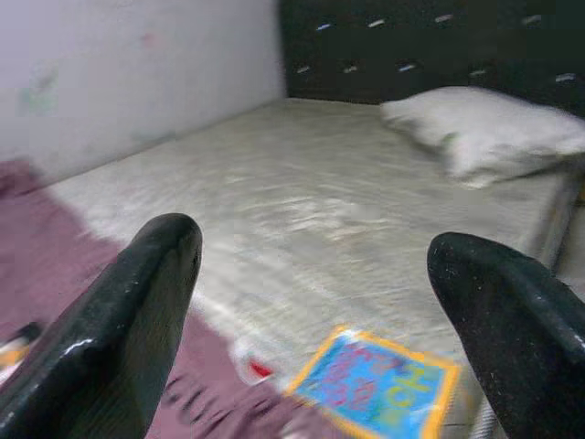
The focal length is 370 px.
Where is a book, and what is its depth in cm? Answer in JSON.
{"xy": [374, 383], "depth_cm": 49.0}
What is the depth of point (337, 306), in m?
0.63
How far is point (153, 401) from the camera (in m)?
0.08
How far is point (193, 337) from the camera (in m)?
0.57
